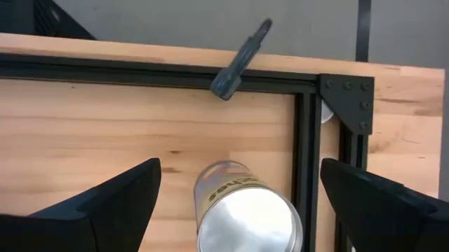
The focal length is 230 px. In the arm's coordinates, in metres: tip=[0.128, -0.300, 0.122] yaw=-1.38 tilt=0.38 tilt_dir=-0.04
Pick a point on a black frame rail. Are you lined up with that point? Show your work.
Black frame rail: at (302, 141)
Spot straight below the gripper: (221, 146)
Error right in the picture ≈ 0.088 m
Error up in the picture ≈ 0.006 m
Picture right, in the arm's axes = (cos(yaw), sin(yaw)) = (cos(-1.38), sin(-1.38)) = (0.190, -0.982)
Picture up, in the arm's axes = (-sin(yaw), cos(yaw)) = (0.982, 0.190)
Move = error right · picture right + error up · picture up = 0.088 · (0.190, -0.982) + 0.006 · (0.982, 0.190) = (0.023, -0.085) m
Target = tip + move = (0.128, -0.300) + (0.023, -0.085) = (0.151, -0.385) m
Length of the move = √(0.023² + (-0.085)²) = 0.088 m
Lined up (within 0.02 m)? 0.088 ≥ 0.02, so no
